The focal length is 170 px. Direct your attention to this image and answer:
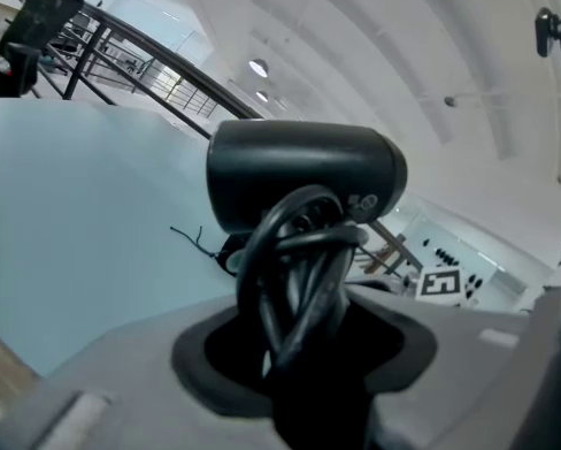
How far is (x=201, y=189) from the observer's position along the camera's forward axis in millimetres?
431

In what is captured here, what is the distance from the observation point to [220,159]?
91 mm

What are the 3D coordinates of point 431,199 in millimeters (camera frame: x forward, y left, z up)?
(3056, -3371, 486)

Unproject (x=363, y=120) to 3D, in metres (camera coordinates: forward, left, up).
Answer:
(4.088, -2.366, 2.971)

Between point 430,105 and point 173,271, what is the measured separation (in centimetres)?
430.7

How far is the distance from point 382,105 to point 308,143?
187.38 inches

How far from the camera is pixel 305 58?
125.14 inches

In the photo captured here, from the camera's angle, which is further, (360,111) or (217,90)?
(360,111)

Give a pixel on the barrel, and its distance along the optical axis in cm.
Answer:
(307, 176), 9.5 cm

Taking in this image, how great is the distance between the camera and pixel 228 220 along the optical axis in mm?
105

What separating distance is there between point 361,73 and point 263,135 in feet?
14.660

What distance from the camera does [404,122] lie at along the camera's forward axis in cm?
311.7

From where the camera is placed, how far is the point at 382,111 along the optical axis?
3308 mm

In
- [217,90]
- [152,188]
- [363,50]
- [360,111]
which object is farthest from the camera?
[360,111]

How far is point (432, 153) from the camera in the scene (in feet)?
10.422

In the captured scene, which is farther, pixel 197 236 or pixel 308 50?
pixel 308 50

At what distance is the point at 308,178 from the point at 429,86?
13.057 ft

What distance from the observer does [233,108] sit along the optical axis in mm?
727
